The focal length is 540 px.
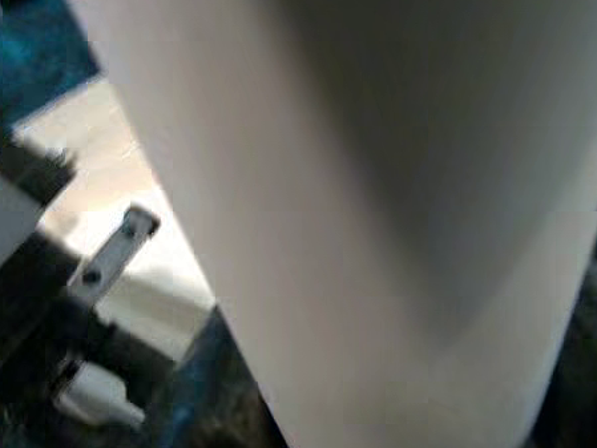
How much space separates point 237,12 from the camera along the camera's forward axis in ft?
0.13

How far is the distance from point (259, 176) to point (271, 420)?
3.0 cm

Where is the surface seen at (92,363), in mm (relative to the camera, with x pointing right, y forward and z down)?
(-55, 153, 37)

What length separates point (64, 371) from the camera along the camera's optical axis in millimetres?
145

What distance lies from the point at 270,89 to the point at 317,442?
1.60 inches

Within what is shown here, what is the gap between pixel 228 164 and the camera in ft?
0.17

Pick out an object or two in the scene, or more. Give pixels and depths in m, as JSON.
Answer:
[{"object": "leg", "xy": [410, 137], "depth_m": 0.045}]

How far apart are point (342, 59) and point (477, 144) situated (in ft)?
0.05

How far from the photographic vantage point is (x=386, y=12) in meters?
0.04

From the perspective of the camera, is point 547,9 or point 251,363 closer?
point 547,9

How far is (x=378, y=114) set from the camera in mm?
44

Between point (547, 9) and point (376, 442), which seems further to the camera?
point (376, 442)

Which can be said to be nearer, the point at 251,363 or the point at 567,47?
the point at 567,47

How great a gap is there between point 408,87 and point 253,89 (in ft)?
0.04

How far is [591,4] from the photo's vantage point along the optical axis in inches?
1.59

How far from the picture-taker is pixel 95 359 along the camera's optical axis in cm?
15.3

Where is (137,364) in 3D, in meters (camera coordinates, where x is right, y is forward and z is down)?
(-0.045, 0.161, 0.040)

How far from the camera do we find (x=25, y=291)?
0.13 m
